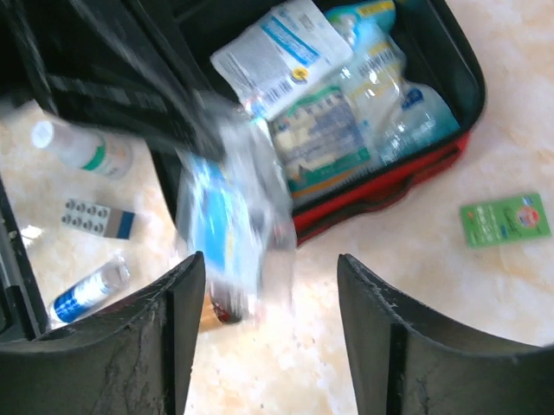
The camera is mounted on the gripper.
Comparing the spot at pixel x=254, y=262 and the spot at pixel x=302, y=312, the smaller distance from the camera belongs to the spot at pixel x=254, y=262.
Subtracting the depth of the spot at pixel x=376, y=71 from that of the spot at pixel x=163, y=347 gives -23.2 cm.
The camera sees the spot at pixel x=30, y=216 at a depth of 48.9 cm.
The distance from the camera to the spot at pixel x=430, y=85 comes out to 33.3 cm.
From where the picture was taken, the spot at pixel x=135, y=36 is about 14.3 cm away.
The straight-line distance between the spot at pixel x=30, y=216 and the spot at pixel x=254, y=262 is 43.4 cm.
